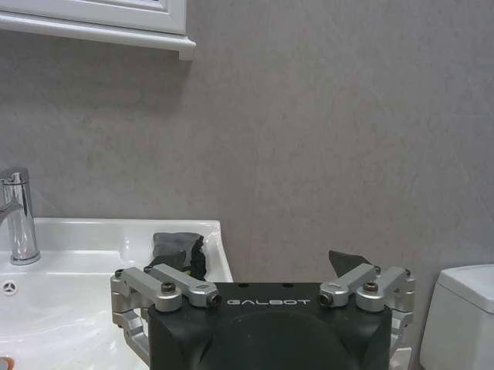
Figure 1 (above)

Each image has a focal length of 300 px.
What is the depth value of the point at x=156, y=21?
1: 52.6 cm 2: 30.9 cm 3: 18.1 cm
1

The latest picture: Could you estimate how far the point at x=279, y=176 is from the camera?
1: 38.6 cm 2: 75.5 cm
2

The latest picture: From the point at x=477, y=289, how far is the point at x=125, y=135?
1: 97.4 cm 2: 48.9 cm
1

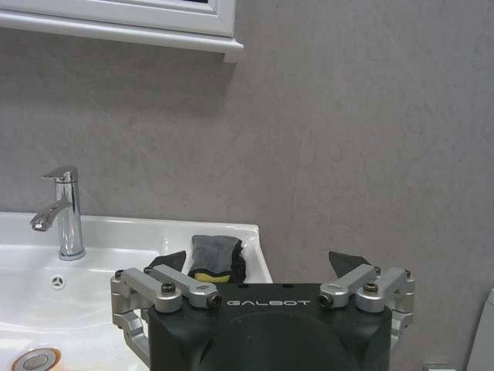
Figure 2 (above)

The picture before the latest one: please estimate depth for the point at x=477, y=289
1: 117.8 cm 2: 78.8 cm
2

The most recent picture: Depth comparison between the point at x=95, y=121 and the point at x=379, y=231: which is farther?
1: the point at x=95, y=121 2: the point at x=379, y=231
2

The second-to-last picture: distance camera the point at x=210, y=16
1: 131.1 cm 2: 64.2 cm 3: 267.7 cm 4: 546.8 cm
2

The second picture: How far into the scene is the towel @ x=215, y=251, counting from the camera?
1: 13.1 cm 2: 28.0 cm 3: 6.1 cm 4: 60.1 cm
4

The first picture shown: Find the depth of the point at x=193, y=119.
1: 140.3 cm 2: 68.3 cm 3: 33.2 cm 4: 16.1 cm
2

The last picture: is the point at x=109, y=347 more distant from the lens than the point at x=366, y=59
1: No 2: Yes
1

